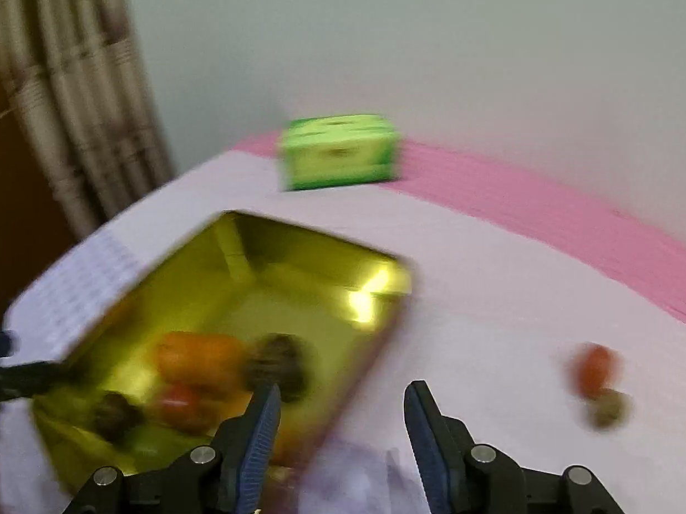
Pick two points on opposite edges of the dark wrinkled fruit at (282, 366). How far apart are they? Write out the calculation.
Actual size ≈ 3.6 cm
Endpoints: (251, 356), (307, 375)
Size in the image = sqrt((307 - 251)^2 + (375 - 356)^2) = 59 px
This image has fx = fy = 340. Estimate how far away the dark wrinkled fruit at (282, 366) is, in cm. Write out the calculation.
Depth = focal length * actual size / size in the image = 340 * 3.6 / 59 = 20.7 cm
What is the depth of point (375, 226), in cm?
32.0
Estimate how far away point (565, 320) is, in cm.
22.4
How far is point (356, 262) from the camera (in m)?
0.236
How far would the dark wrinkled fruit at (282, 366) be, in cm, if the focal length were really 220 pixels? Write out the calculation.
Depth = focal length * actual size / size in the image = 220 * 3.6 / 59 = 13.4 cm
